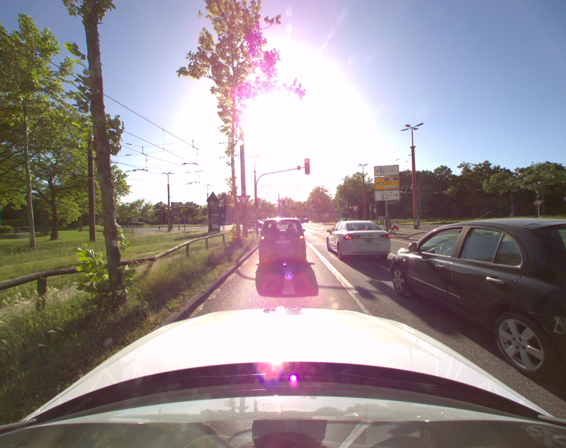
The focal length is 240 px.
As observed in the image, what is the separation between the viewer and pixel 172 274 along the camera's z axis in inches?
211

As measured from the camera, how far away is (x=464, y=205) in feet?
200

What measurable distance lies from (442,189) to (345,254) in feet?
211

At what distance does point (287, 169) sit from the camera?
1749 centimetres

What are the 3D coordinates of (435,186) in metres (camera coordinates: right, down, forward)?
(38.55, -9.35, 60.18)

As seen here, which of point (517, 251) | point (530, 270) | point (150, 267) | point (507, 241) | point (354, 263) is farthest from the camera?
point (354, 263)

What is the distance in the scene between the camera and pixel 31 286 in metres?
5.39

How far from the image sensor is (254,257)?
9.76 m

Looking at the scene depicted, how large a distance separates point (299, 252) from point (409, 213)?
68.0 meters

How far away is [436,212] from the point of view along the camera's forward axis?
64.2 m

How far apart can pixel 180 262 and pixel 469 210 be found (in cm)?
7558

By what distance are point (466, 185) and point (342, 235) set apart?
230 feet

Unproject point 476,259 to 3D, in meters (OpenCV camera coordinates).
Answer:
(2.62, 0.47, 3.25)

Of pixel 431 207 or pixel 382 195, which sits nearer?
pixel 382 195

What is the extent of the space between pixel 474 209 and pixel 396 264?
72.4m

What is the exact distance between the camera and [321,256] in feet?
32.0

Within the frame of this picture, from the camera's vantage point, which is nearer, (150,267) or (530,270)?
(530,270)

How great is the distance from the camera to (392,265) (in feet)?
16.9

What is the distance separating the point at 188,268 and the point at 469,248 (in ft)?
20.4

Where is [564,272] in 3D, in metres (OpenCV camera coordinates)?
(2.45, 0.42, 2.11)

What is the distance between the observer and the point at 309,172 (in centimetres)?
1686

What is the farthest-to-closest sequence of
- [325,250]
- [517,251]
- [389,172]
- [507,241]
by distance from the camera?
[389,172] → [325,250] → [507,241] → [517,251]

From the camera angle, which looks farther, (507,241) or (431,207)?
(431,207)
